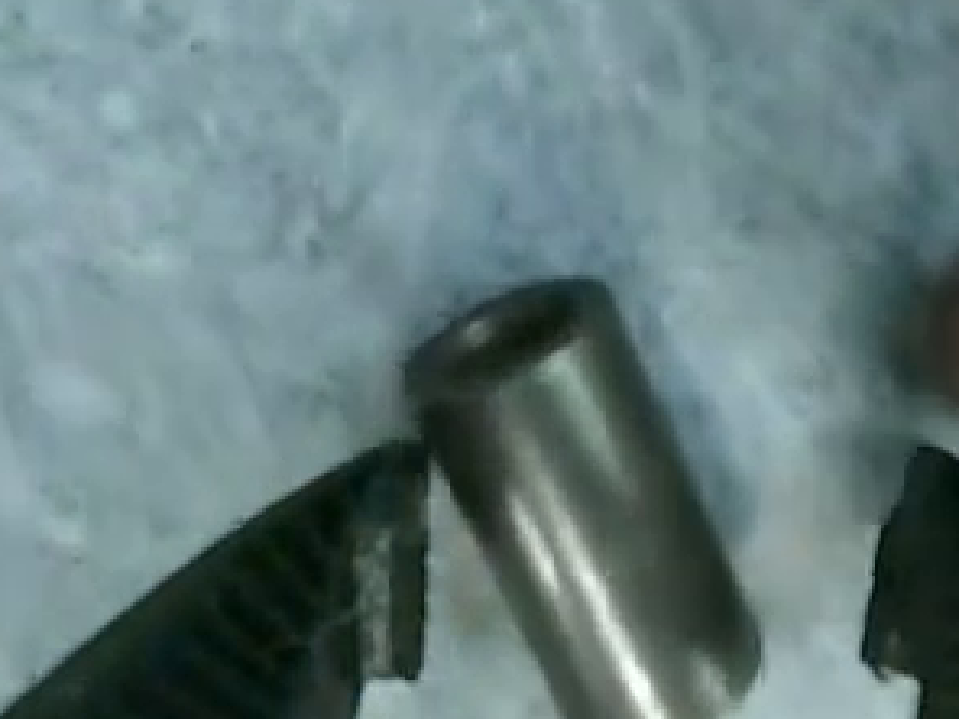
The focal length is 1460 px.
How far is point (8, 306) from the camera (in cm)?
11.8
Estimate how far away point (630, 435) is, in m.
0.11
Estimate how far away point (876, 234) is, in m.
0.12
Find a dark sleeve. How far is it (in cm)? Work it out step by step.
Pixel: (584, 510)
Edges: (491, 564), (692, 474)
Span in the image = √((692 - 491)² + (564 - 474)²) = 220 px
Physical span ≈ 1.7 cm
Distance = focal length · physical span / span in the image = 1460 · 1.7 / 220 = 11.3 cm
